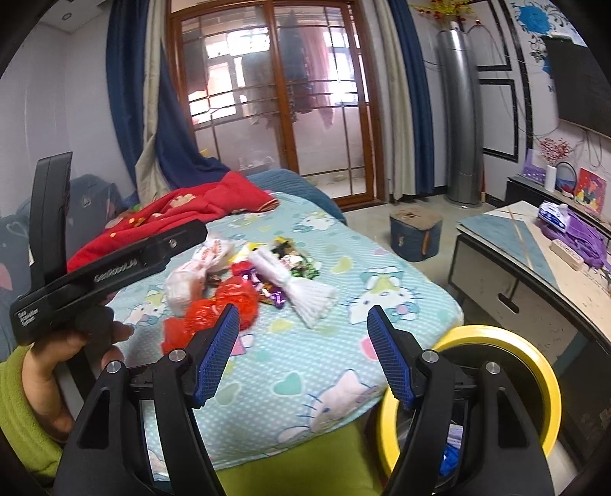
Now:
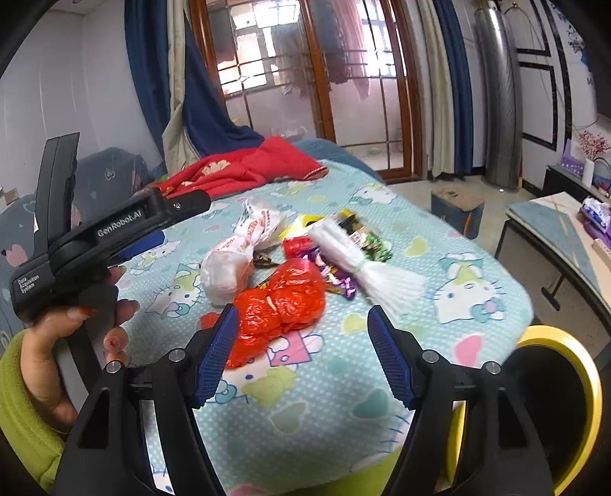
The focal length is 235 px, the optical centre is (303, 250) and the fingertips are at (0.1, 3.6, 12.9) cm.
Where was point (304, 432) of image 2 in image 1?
[236, 404]
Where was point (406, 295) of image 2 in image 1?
[318, 302]
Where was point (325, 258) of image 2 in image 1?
[261, 276]
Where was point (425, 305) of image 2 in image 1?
[340, 310]
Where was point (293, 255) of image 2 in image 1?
[236, 275]
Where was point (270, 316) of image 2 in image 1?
[213, 318]
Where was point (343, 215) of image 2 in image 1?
[278, 242]
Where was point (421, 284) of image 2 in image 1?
[329, 293]
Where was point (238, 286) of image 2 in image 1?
[193, 298]
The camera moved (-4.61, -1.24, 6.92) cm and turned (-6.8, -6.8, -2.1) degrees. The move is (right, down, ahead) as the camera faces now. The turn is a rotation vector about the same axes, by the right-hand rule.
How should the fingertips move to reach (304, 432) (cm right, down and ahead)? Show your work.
In image 1: (236, 404)
Lens distortion: too large to triangulate
Depth by eye ≈ 13.5 cm
Right of the camera ≈ 0.1 cm
Down from the camera ≈ 13.4 cm
Offset = (right, down, depth) − fingertips = (0.1, 13.4, 13.5) − (0.1, 3.6, 12.9) = (0.0, 9.8, 0.6) cm
If I closed now, would that point be between the fingertips? no
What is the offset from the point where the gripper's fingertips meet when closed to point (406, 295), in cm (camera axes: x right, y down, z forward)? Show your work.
In image 1: (318, 302)
Lens distortion: too large to triangulate
Depth by eye ≈ 19.4 cm
Right of the camera ≈ 9.2 cm
Down from the camera ≈ 4.1 cm
Offset = (right, down, depth) − fingertips = (9.2, 4.1, 19.4) − (0.1, 3.6, 12.9) = (9.1, 0.5, 6.5) cm
If I closed now, would that point be between the fingertips? no
